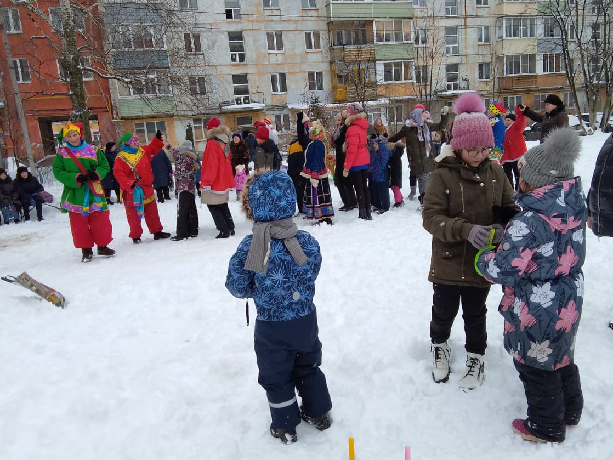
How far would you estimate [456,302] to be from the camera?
3164 millimetres

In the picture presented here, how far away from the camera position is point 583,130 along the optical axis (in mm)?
18458

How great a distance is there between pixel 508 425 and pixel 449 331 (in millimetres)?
715

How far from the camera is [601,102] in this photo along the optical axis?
37312 mm

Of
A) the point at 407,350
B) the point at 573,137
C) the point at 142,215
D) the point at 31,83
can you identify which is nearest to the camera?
the point at 573,137

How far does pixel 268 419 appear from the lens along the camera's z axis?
3.12 meters

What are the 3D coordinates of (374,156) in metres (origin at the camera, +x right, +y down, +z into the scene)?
(1.32, -1.43, 8.80)

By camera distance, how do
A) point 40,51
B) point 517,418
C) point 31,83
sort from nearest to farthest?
point 517,418, point 40,51, point 31,83

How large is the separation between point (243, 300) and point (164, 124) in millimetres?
28934

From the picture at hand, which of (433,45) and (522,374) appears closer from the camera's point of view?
(522,374)

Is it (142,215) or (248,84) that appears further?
(248,84)

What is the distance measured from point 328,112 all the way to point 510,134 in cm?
1690

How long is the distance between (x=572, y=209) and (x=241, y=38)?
32501 millimetres

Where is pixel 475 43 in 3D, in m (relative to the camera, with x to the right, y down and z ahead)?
(13.35, -14.74, 35.33)

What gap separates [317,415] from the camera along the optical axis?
117 inches

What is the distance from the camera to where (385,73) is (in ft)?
110

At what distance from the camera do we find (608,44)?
18397 millimetres

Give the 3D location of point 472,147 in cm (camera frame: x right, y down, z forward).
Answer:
(105, -52, 283)

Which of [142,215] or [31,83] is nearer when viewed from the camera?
[142,215]

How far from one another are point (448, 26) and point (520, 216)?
37.3 meters

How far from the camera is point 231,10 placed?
30796 millimetres

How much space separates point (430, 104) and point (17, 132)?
2566 cm

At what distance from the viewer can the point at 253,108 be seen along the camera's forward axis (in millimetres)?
31066
